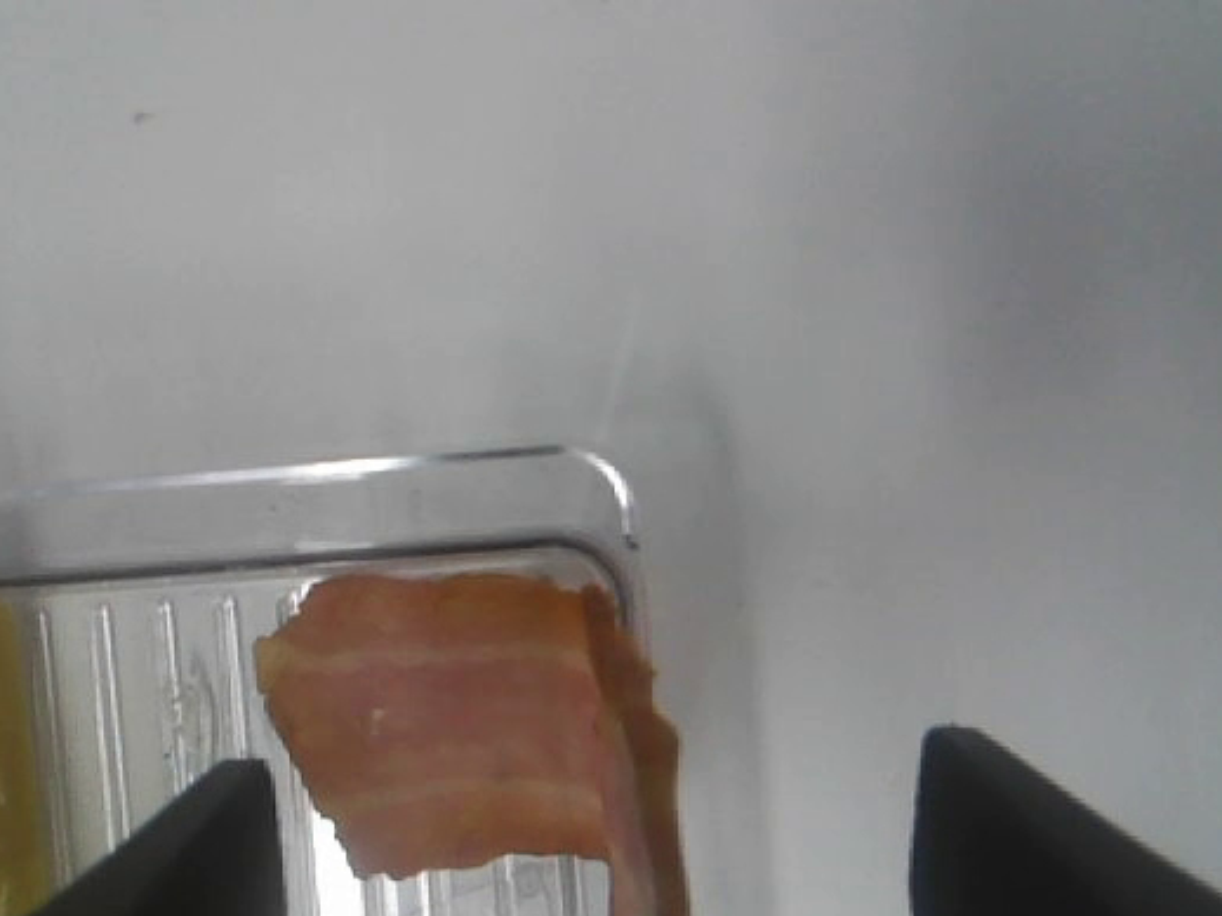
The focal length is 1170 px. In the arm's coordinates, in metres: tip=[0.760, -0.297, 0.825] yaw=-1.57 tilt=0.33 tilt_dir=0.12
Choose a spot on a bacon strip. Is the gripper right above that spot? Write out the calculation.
Bacon strip: pixel (465, 719)
Where the gripper would land: (586, 709)
Offset right in the image ≈ -0.018 m
Offset up in the image ≈ -0.002 m
Image right, in the arm's axes = (cos(yaw), sin(yaw)) = (cos(-1.57), sin(-1.57)) = (0.001, -1.000)
Image up, in the arm's axes = (-sin(yaw), cos(yaw)) = (1.000, 0.001)
Move = offset right · image right + offset up · image up = -0.018 · (0.001, -1.000) + (-0.002) · (1.000, 0.001) = (-0.002, 0.018) m
Target = tip + move = (0.760, -0.297) + (-0.002, 0.018) = (0.758, -0.279) m
Length of the move = √((-0.002)² + 0.018²) = 0.018 m
Lined up (within 0.02 m)? 0.018 < 0.02, so yes
